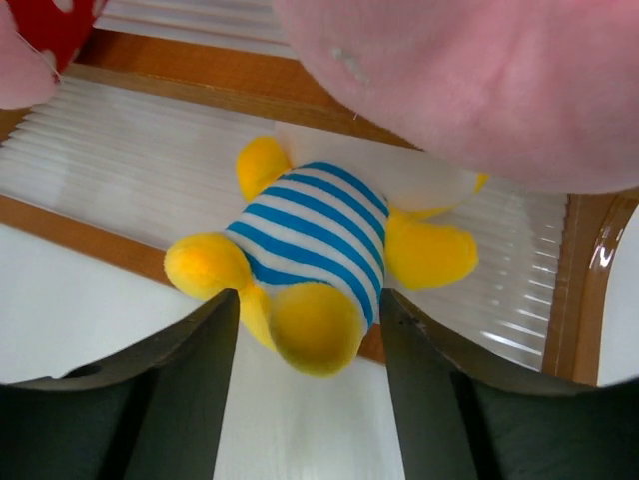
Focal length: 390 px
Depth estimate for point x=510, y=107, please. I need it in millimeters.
~66mm
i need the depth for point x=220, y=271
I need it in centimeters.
~15.0cm
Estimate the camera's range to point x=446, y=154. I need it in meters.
~0.087m
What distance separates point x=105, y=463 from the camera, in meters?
~0.059m
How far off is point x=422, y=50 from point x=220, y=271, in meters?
~0.111m
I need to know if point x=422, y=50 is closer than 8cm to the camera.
yes
